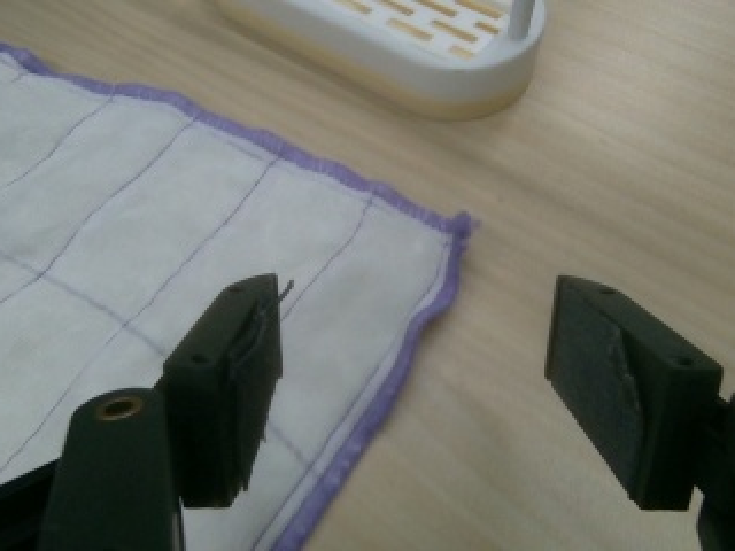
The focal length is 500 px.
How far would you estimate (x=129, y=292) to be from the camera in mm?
173

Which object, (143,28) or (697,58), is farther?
(143,28)

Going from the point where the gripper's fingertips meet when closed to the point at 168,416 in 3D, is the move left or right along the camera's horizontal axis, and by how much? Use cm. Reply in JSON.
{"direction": "left", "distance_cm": 3.6}

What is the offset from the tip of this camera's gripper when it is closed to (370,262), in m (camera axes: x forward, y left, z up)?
(0.060, 0.008, 0.011)

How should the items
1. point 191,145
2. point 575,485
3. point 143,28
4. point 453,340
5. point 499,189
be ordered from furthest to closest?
point 143,28 → point 191,145 → point 499,189 → point 453,340 → point 575,485

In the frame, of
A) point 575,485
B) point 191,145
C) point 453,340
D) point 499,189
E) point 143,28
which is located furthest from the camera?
point 143,28

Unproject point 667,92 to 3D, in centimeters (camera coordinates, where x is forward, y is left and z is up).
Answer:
(19.8, -12.0, 7.3)

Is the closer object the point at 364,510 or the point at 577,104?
the point at 364,510

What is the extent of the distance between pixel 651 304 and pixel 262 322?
0.433ft

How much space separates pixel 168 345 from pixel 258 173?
7.3 cm

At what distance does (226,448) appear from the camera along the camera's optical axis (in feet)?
0.225

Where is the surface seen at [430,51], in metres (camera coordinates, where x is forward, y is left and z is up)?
(0.200, -0.025, 0.090)

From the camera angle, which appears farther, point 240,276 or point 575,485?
point 240,276

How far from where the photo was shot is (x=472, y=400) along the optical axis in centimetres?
14.8

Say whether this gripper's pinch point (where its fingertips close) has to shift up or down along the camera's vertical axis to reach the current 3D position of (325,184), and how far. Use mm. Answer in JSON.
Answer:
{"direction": "up", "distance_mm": 41}

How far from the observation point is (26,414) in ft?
0.511

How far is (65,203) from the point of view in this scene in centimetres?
19.4

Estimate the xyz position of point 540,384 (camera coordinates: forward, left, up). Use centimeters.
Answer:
(14.9, -5.2, -3.3)

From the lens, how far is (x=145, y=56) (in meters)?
0.231

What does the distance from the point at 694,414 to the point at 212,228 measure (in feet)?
0.518

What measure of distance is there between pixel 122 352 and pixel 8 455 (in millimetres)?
43

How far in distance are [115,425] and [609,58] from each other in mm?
227

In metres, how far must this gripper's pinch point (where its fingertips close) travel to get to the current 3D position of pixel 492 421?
0.056

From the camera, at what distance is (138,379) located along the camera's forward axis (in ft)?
0.519

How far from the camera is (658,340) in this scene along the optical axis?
7.4 centimetres

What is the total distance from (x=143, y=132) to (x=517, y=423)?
18.3cm

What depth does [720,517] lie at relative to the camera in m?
0.064
